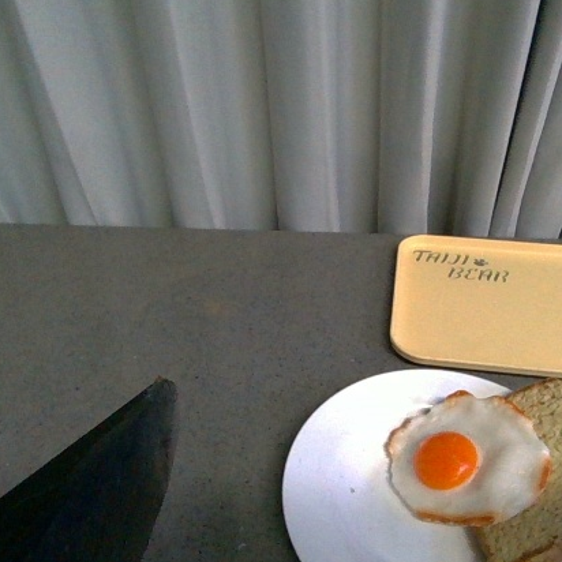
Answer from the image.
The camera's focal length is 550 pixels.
Please say whether the egg appears left or right of the plate located at (362,546) in the photo.
Answer: right
Is the egg narrower than 2.3 inches or not? True or false?
Answer: false
Looking at the picture, is the egg down or up from the plate located at (362,546)? Just say which.
Answer: up
